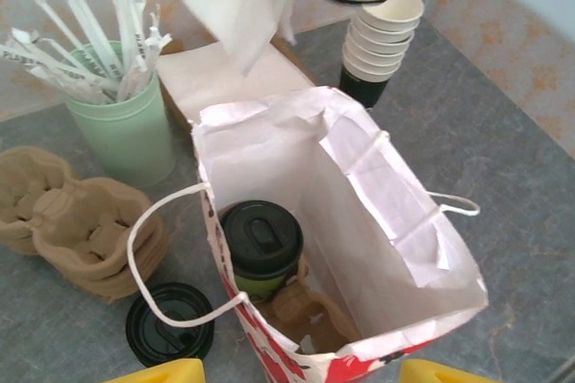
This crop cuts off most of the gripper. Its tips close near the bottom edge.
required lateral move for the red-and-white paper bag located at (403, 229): right
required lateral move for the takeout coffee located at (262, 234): left
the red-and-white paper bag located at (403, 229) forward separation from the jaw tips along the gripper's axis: 19 cm
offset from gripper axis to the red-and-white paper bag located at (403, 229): right: 8 cm, then down: 5 cm
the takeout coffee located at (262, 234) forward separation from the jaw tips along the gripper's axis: 27 cm
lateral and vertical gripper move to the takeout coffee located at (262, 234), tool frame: left: 4 cm, then down: 9 cm
